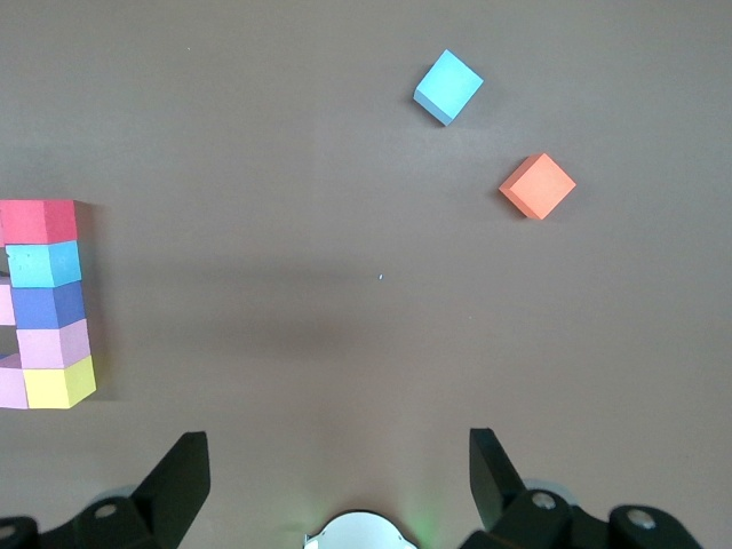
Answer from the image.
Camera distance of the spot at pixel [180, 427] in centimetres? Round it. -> 71
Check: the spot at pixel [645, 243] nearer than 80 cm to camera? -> Yes.
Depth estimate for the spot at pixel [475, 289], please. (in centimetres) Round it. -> 65
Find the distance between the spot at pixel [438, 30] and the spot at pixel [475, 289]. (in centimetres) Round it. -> 36
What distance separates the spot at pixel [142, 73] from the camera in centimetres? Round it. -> 61
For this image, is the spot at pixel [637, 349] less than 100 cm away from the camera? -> Yes.
